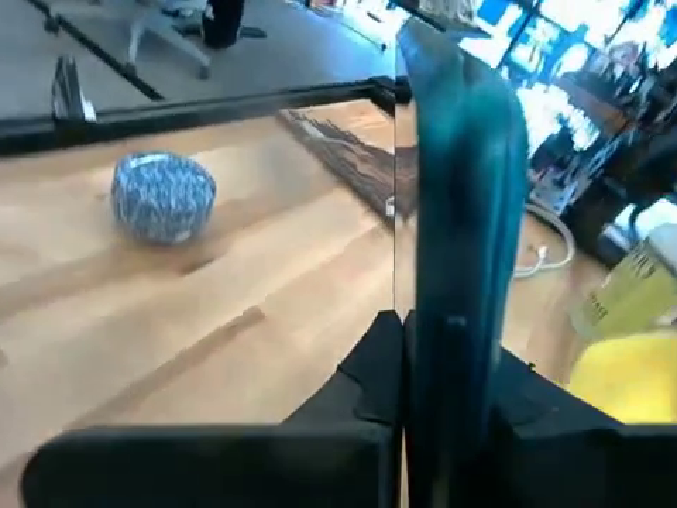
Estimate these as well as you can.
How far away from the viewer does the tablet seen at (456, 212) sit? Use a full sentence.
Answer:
The depth of the tablet seen at (456, 212) is 2.3 in.
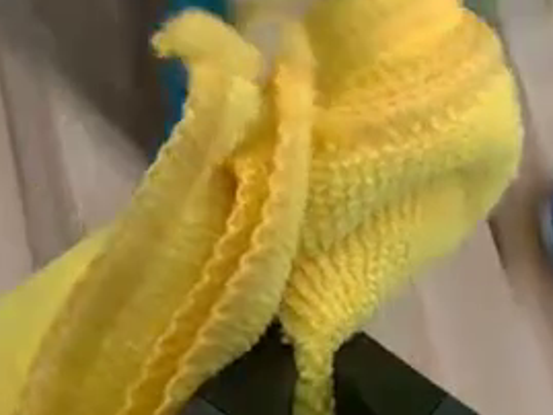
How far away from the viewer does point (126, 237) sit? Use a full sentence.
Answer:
The depth of point (126, 237) is 4.0 in.
